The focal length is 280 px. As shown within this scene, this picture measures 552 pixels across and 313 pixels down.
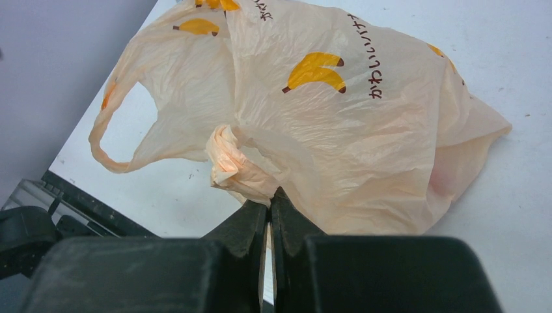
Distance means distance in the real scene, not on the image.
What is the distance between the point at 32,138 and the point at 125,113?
0.729 ft

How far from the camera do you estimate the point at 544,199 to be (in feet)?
1.004

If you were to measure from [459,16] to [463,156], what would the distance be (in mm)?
234

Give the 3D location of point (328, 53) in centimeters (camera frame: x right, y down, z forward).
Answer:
(4.3, -8.0, 22.1)

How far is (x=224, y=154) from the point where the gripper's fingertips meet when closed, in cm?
5.1

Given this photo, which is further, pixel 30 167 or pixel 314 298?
pixel 30 167

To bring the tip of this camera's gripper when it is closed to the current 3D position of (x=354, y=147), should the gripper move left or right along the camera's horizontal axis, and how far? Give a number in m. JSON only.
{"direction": "right", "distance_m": 0.066}

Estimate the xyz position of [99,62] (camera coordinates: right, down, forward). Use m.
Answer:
(-0.428, -0.231, 0.688)

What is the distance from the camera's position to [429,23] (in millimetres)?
437

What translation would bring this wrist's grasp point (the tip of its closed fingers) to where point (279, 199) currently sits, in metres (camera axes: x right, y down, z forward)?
(0.005, -0.001, -0.035)

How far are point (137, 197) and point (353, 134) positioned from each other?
0.422 meters

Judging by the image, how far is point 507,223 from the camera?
309mm

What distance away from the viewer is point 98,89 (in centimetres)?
70.2

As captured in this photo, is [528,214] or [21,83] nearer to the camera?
[528,214]

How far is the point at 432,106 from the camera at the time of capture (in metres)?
0.230

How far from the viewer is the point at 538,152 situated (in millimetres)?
324

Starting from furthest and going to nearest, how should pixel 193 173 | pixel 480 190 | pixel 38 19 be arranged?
pixel 38 19 → pixel 193 173 → pixel 480 190

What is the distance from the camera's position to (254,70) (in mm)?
217

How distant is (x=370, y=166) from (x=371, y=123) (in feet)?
0.112

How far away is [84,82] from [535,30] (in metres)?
0.859

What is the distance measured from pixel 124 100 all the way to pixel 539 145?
2.324 feet

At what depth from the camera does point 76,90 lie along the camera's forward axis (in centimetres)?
66.1

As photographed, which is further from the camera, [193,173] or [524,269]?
[193,173]

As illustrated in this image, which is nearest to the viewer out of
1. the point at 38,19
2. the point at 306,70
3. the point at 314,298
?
the point at 314,298

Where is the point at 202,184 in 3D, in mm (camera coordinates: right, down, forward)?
(-117, 46, 465)

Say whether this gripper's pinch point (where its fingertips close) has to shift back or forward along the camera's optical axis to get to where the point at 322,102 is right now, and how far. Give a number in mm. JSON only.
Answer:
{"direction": "forward", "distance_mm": 73}

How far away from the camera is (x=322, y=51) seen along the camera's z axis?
0.221 m
